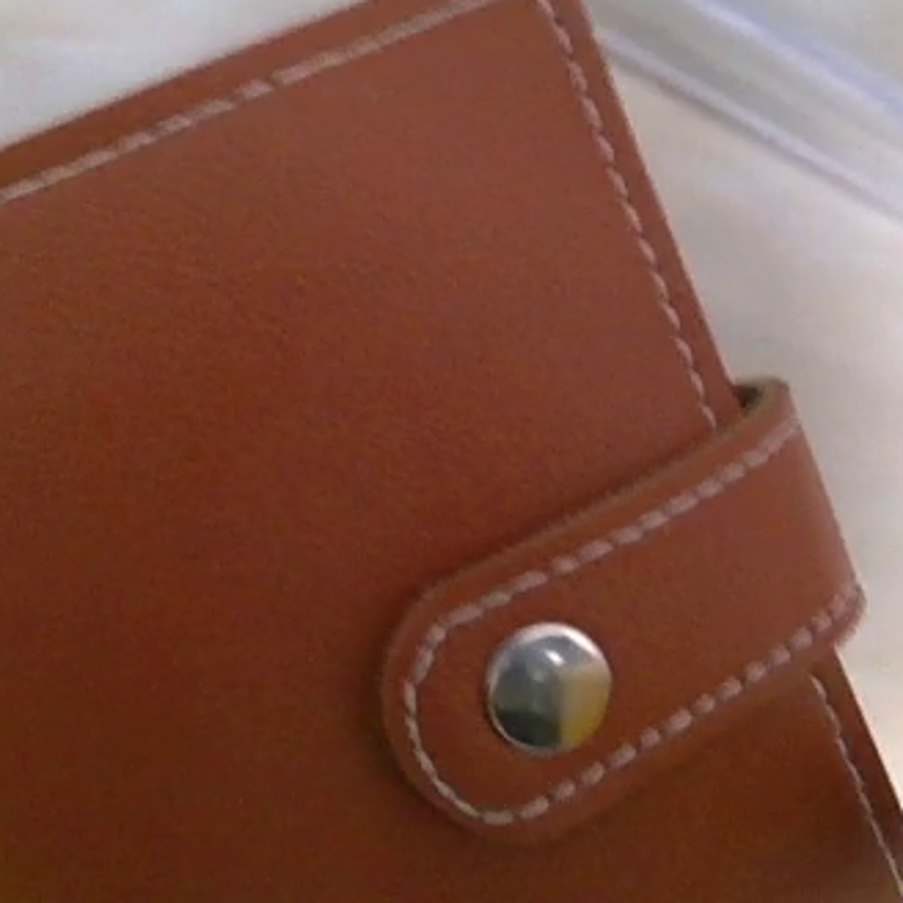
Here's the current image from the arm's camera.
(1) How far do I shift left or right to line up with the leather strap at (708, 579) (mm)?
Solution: right by 20 mm
